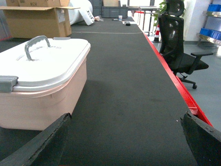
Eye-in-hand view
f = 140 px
The off-center distance of the box seen at (x=45, y=104) from the gripper centerline is 15 cm to the left.
The remaining forward travel before the fingers are even with the box seen at (x=45, y=104) is 14 cm.
